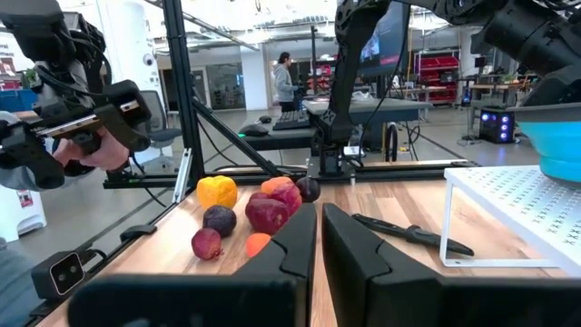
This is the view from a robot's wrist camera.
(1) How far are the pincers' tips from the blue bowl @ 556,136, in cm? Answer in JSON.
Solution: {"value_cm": 27.8}
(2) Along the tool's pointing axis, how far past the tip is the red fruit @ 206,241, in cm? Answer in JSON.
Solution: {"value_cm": 28.4}
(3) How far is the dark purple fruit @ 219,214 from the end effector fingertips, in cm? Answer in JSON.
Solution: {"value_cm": 42.6}
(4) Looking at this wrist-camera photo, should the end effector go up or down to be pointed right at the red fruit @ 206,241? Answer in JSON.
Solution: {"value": "down"}
